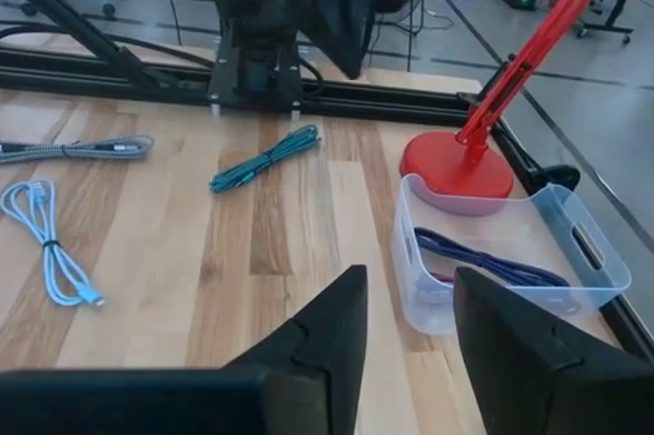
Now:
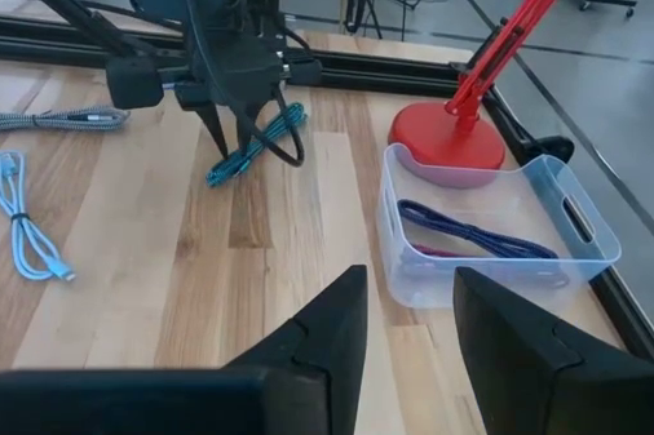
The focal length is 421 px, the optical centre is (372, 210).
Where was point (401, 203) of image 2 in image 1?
[416, 231]
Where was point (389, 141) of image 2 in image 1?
[402, 170]
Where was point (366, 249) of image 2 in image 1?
[382, 276]
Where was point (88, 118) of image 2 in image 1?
[114, 147]
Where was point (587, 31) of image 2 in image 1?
[585, 58]
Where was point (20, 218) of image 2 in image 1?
[51, 245]
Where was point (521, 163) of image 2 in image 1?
[529, 191]
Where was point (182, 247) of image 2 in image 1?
[206, 273]
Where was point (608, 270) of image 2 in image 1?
[618, 297]
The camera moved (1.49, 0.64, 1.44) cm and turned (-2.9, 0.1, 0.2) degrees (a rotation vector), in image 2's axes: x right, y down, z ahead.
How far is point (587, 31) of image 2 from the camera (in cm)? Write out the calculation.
Match in image 1: (585, 58)
Lens distortion: small
Without the rotation = (585, 58) rotated by (2.9, -0.1, -0.2) degrees = (588, 33)
Disparity in y = 33 - 31 = 2 px, too small to triangulate
Depth by eye: about 366.5 cm
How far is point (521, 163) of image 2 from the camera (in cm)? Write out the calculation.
Match in image 1: (529, 191)
Lens distortion: small
Without the rotation = (529, 191) rotated by (2.9, -0.1, -0.2) degrees = (529, 169)
Disparity in x = 529 - 521 = 8 px, too small to triangulate
Depth by eye: about 53.4 cm
